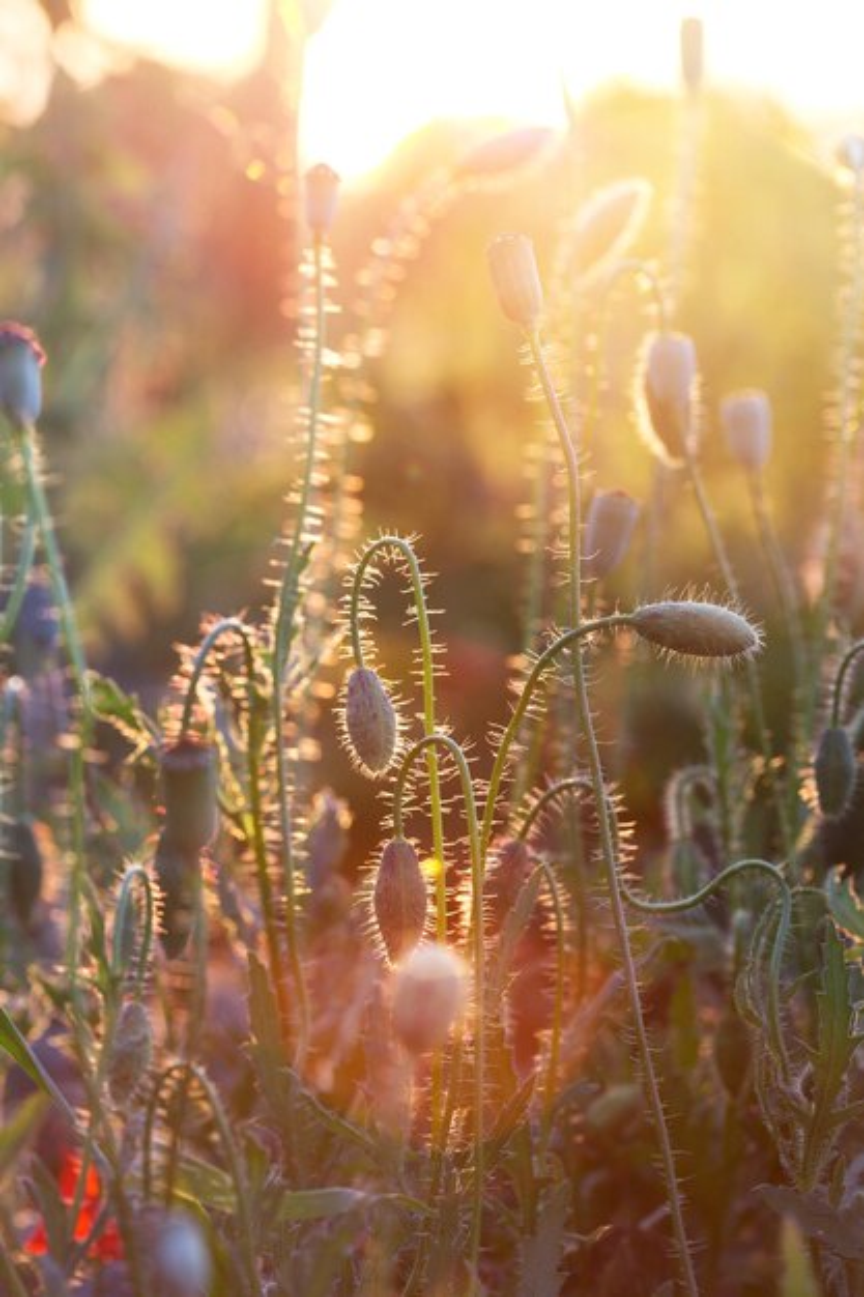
To pick up the drooping bud at (697,628), how wide is it across? 7 millimetres.
Would you say the drooping bud at (697,628) or the seed pod at (670,396) is farther from the camera? The seed pod.
How much jaw opening does the seed pod at (670,396) require? 9 millimetres.
What's the overall length of the seed pod at (670,396)? 23 millimetres.
